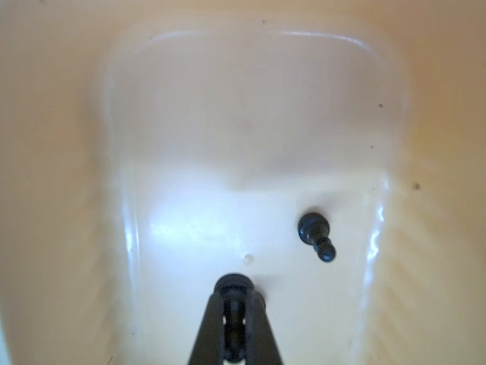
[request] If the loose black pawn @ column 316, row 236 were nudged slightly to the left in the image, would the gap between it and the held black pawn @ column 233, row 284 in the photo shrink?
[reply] yes
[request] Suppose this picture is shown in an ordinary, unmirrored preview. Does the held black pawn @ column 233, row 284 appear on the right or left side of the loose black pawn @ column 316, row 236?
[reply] left
